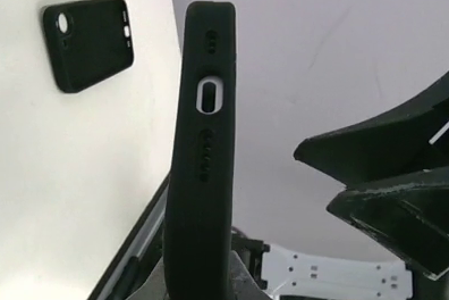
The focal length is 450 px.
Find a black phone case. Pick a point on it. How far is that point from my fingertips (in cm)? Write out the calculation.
Where the fingertips would meet: pixel (203, 257), depth ≈ 14.9 cm
Black phone case: pixel (87, 53), depth ≈ 43.0 cm
Forward = object depth - fingertip depth = 43.0 - 14.9 = 28.1 cm
Right of the fingertips ≈ -11.5 cm
Down from the fingertips ≈ -16.4 cm
Total distance = √(forward² + right² + down²) = √(28.1² + (-11.5)² + (-16.4)²) = 34.5 cm
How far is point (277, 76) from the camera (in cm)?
74.1
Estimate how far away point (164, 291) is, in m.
0.103
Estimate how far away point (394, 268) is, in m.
0.568
